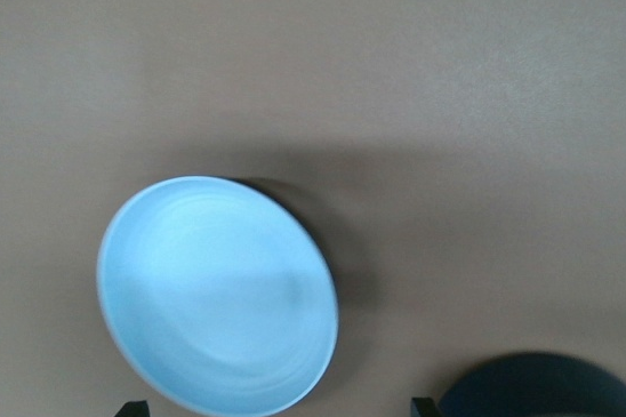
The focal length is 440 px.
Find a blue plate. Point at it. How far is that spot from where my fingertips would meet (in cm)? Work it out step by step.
Where the fingertips would meet: pixel (281, 407), depth ≈ 16.4 cm
Blue plate: pixel (219, 302), depth ≈ 36.5 cm
Forward = object depth − fingertip depth = 36.5 − 16.4 = 20.1 cm
Right of the fingertips ≈ -6.4 cm
Down from the fingertips ≈ -1.4 cm
Distance = √(forward² + right² + down²) = √(20.1² + (-6.4)² + (-1.4)²) = 21.1 cm
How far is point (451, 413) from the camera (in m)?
0.30
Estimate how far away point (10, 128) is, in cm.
37.3
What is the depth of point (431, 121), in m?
0.29
